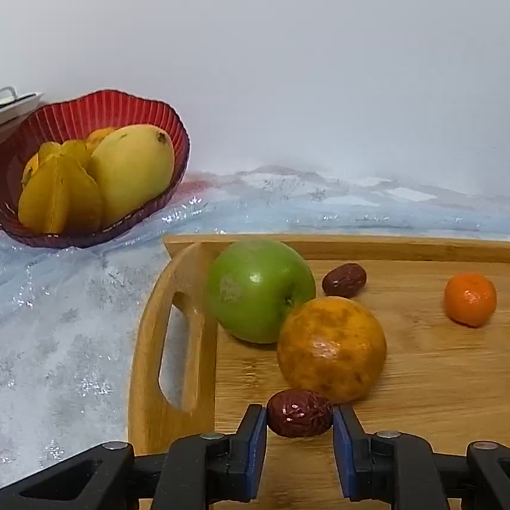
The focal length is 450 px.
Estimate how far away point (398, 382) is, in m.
0.239
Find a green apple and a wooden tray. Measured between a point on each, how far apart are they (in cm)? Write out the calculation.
Green apple: pixel (260, 280), depth ≈ 22.6 cm
Wooden tray: pixel (454, 385), depth ≈ 23.9 cm
Offset across the image ≈ 12.2 cm
Depth offset = 23.9 − 22.6 = 1.3 cm
Total distance = √(offset across the image² + depth offset²) = √(12.2² + 1.3²) = 12.3 cm
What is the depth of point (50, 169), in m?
0.292
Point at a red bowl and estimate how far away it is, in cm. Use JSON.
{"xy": [58, 122], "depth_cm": 42.0}
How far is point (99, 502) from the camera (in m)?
0.068
